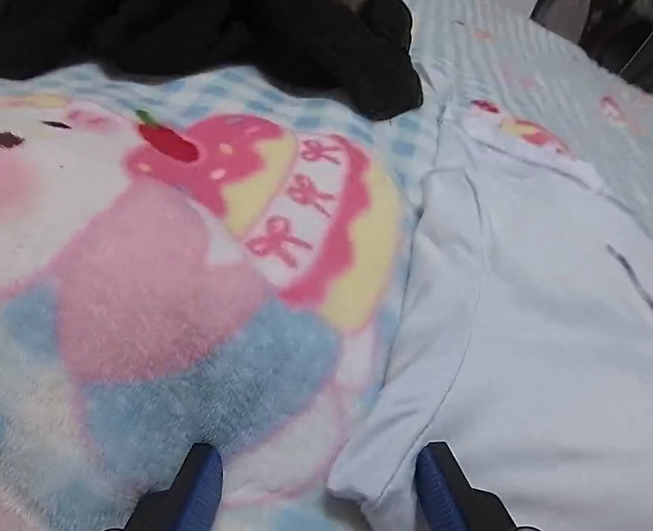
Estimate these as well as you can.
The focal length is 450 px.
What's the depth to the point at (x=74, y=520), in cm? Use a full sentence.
Relative to the camera, the point at (x=74, y=520) sits at a depth of 7.8 centimetres.

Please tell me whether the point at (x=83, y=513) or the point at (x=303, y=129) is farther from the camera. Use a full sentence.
Out of the point at (x=83, y=513) and the point at (x=303, y=129), the one further from the camera is the point at (x=303, y=129).

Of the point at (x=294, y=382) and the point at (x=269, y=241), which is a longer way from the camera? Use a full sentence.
Between the point at (x=294, y=382) and the point at (x=269, y=241), the greater distance from the camera belongs to the point at (x=269, y=241).

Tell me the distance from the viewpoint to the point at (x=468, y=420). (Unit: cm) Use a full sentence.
In this image, the depth of the point at (x=468, y=420) is roughly 12.4 centimetres.

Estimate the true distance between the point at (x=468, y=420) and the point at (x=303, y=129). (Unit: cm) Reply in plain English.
Straight-line distance, the point at (x=468, y=420) to the point at (x=303, y=129): 16.9 centimetres.

